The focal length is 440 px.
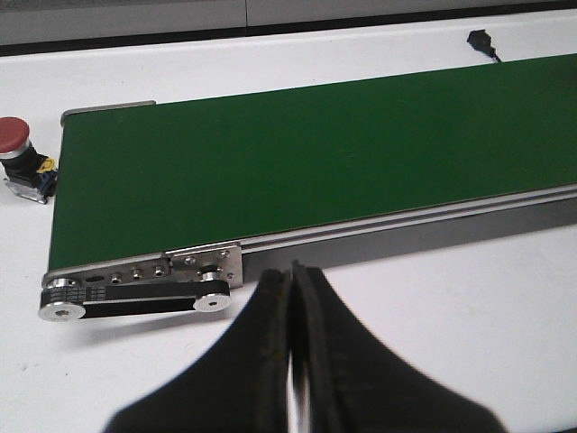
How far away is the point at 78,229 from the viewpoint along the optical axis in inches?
12.40

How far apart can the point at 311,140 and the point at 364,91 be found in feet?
0.261

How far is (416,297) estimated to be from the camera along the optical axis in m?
0.365

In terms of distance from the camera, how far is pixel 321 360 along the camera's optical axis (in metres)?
0.076

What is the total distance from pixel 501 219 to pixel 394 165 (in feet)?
0.428

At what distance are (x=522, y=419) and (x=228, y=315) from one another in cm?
22.6

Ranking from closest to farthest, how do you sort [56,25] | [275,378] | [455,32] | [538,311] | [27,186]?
[275,378] < [538,311] < [27,186] < [56,25] < [455,32]

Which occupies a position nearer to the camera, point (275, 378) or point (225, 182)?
point (275, 378)

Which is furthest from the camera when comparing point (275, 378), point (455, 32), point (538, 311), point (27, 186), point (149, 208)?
point (455, 32)

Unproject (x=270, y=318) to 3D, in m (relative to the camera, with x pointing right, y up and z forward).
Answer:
(-0.004, -0.025, 0.092)

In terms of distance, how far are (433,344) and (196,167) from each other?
230 mm

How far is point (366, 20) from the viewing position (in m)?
0.586

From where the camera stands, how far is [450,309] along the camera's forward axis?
0.359m

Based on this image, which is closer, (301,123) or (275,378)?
(275,378)

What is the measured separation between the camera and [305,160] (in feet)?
1.179

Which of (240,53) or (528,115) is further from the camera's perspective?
(240,53)

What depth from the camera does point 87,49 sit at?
540 millimetres

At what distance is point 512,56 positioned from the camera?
1.835 feet

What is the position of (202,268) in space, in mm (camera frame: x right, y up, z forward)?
(-63, -52, 323)

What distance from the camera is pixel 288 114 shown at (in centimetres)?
39.0

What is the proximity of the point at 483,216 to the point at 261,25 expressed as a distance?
354mm

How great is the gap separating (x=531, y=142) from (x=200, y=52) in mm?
377

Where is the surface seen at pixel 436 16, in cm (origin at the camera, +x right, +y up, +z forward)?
(19.9, 24.3, 60.1)
